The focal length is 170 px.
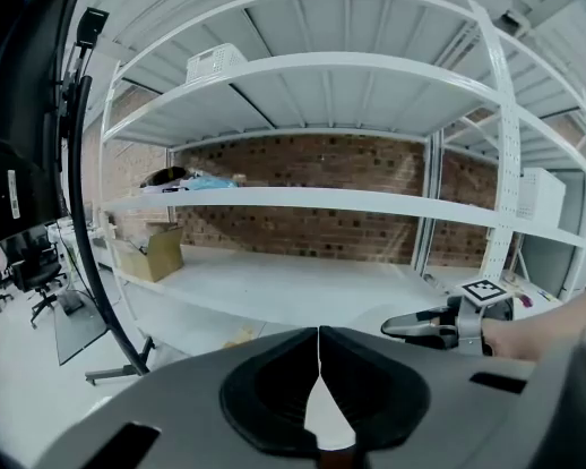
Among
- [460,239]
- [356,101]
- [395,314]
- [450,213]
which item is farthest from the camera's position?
[460,239]

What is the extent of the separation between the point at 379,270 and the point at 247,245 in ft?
3.144

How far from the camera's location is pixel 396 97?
1.654 ft

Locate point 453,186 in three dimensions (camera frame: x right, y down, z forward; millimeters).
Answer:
(1071, -357, 853)

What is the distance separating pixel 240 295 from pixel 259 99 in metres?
0.852

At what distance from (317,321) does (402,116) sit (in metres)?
0.978

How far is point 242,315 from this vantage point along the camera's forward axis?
1.989ft

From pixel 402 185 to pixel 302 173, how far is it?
65.0cm

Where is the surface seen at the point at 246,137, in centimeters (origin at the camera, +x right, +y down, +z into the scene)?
(-33.1, -66.0, 109.7)

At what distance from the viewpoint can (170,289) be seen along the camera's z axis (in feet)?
2.345

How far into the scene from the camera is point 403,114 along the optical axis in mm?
616

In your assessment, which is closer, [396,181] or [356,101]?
[356,101]

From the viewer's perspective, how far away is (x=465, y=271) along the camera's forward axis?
2.784 ft

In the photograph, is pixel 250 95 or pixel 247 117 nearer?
pixel 250 95

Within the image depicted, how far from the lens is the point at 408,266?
3.113ft

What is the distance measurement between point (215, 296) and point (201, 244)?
2.935 ft

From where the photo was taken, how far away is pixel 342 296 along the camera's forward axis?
2.218ft

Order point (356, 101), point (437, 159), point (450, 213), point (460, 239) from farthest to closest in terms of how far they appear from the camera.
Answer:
point (460, 239)
point (437, 159)
point (356, 101)
point (450, 213)

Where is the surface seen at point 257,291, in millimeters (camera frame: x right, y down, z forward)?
(-159, 247, 720)

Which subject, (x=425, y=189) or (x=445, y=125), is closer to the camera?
(x=445, y=125)

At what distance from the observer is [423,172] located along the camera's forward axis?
2.889 feet

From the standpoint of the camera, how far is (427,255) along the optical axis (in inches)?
35.24

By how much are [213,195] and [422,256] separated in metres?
1.185
